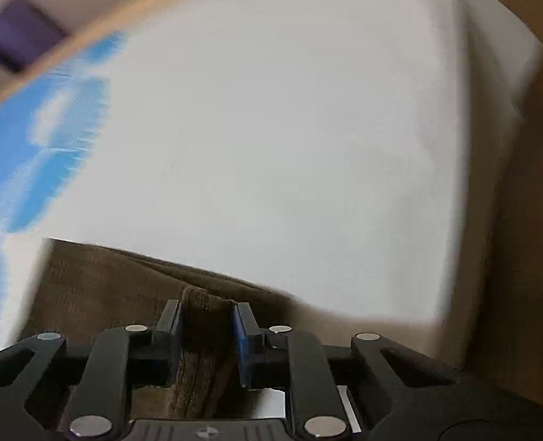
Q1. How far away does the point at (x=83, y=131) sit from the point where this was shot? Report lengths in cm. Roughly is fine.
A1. Somewhere near 45 cm.

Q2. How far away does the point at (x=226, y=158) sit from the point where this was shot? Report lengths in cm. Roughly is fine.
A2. Somewhere near 27 cm.

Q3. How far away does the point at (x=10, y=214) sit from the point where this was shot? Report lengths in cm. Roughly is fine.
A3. Somewhere near 48 cm.

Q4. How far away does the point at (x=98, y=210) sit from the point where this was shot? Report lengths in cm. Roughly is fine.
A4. Somewhere near 33 cm.

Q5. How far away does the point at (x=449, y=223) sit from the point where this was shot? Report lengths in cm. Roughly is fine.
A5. Somewhere near 16 cm.

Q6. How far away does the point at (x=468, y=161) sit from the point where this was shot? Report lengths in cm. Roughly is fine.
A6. Somewhere near 17 cm.

